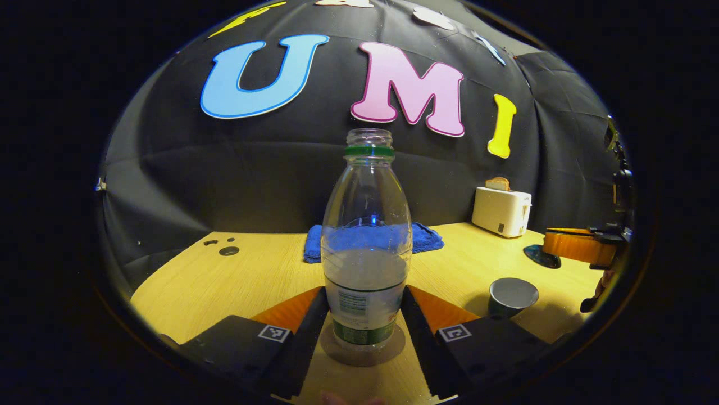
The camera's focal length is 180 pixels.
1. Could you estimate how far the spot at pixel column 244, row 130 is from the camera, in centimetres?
Approx. 30.9 cm.
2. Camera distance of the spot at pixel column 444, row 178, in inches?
Approx. 19.9 in.
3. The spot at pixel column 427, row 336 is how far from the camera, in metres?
Approx. 0.069 m.
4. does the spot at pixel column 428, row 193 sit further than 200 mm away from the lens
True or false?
True.
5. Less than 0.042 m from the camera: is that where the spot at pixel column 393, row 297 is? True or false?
False.
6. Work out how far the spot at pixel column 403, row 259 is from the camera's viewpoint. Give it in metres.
Approx. 0.104 m.
